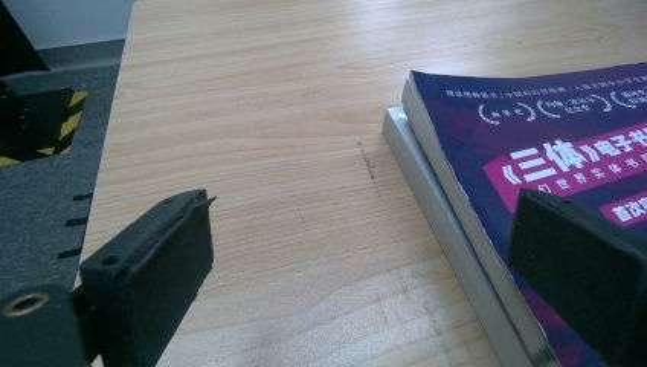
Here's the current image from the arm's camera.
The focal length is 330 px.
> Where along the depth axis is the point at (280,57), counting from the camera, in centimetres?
25.6 centimetres
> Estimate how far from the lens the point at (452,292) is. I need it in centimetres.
14.2 centimetres
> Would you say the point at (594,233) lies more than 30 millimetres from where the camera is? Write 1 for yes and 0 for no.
1
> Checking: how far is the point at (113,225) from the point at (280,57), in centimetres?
16.6 centimetres
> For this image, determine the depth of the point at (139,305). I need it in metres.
0.059 metres
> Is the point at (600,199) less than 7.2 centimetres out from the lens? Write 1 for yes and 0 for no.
0
